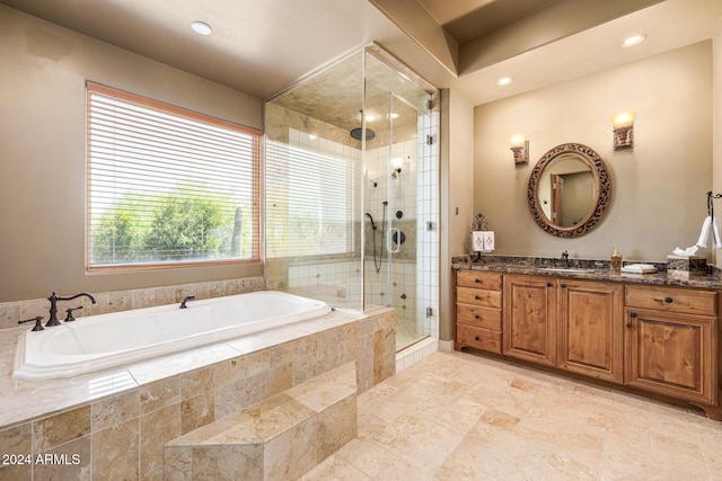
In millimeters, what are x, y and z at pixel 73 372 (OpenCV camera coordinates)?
(-1209, 556, 1289)

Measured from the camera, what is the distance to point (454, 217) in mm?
3105

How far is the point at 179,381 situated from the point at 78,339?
44.4 inches

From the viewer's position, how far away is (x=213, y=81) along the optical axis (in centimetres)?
285

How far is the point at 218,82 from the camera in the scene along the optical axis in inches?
113

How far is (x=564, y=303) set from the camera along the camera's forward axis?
2412mm

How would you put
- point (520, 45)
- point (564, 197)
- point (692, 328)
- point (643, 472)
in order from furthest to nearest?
point (564, 197), point (520, 45), point (692, 328), point (643, 472)

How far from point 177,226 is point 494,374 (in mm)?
2978

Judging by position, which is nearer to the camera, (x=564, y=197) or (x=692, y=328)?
(x=692, y=328)

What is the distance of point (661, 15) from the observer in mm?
2000

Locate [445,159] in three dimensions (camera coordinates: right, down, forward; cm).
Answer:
(84, -81, 306)

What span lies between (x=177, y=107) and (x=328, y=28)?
4.86 feet

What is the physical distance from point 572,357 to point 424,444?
150cm

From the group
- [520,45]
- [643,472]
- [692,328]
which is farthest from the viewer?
[520,45]

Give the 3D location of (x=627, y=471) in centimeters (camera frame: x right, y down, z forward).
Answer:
(129, 112, 148)

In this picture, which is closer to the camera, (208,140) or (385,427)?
(385,427)

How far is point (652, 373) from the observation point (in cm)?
205

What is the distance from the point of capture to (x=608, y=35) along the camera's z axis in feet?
7.23

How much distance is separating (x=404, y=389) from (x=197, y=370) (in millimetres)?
1484

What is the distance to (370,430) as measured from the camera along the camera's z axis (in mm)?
1782

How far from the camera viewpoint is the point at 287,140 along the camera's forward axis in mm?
3344

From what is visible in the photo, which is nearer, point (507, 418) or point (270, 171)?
point (507, 418)

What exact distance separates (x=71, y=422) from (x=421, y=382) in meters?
2.04
